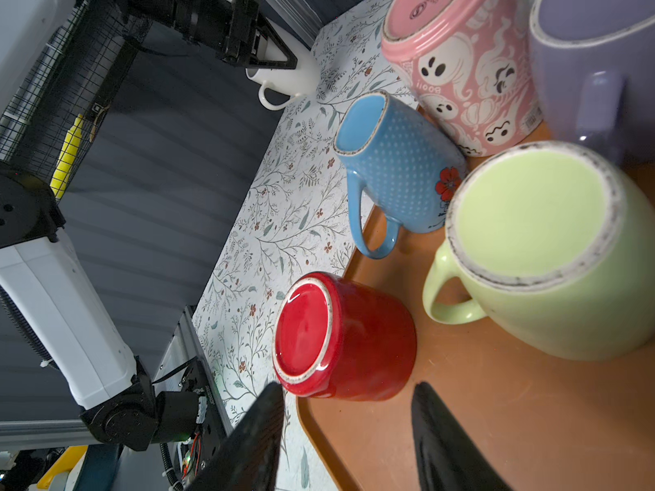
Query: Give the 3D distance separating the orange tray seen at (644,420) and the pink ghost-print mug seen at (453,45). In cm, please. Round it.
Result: 21 centimeters.
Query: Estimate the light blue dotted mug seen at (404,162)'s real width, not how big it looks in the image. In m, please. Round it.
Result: 0.09 meters.
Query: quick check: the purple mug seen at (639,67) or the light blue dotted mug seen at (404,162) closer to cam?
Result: The purple mug.
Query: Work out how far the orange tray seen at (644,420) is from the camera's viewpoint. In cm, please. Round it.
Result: 13 centimeters.
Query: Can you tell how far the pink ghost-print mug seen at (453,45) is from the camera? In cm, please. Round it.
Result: 16 centimeters.
